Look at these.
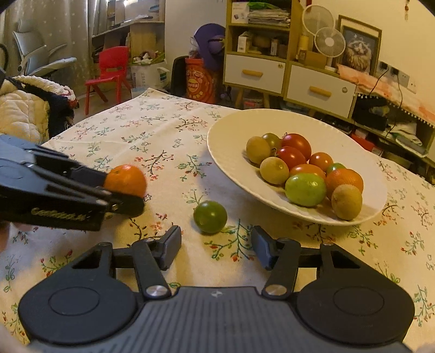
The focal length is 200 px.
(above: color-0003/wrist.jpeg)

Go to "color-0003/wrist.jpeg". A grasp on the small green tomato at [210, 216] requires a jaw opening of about 2.6 cm.
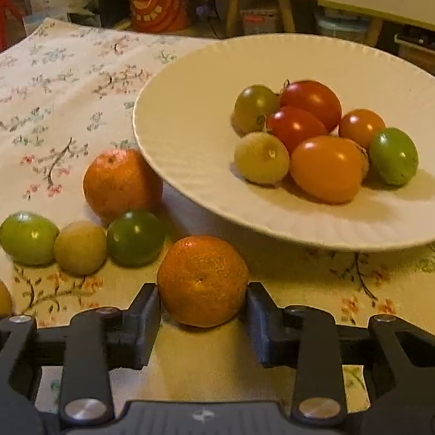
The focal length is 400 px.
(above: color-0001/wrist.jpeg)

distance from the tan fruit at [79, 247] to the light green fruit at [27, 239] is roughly 3.0 cm
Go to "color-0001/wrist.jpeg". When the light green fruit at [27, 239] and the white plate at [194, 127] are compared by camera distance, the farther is the white plate.
